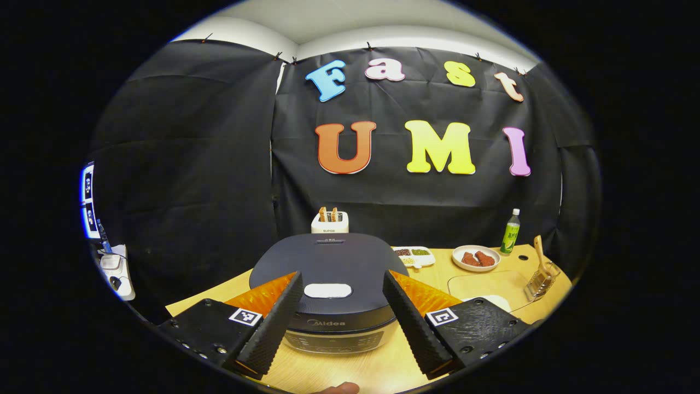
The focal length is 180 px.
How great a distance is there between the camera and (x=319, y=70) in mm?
832

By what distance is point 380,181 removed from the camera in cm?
83.0

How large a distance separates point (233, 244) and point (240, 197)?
28.7 centimetres

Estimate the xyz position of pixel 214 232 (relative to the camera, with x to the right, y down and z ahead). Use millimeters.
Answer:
(-659, 192, 650)

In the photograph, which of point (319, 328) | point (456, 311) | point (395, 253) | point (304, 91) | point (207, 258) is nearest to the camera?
point (456, 311)

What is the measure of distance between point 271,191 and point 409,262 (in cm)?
81.4

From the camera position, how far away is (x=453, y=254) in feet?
1.818

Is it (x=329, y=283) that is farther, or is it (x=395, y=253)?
(x=395, y=253)

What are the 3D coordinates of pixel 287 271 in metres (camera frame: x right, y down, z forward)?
(-0.081, 0.110, 0.200)

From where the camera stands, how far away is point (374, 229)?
0.851 m

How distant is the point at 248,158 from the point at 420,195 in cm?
90.0

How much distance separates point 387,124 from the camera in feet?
2.626

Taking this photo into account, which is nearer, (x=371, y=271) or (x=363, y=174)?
(x=371, y=271)

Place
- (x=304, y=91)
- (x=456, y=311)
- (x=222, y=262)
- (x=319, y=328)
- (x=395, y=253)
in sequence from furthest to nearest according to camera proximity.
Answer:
(x=304, y=91), (x=222, y=262), (x=395, y=253), (x=319, y=328), (x=456, y=311)

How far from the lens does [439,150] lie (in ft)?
2.453

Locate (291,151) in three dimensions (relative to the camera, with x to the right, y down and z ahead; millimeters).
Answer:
(-321, -293, 903)

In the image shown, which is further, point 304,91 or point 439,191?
point 304,91

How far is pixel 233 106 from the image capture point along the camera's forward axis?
648 millimetres

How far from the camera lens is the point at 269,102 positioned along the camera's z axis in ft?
2.721

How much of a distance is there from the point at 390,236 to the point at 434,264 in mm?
315

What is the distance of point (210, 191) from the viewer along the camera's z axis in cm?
63.2

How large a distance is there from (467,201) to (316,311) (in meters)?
0.855

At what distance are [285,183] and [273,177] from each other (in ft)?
0.266
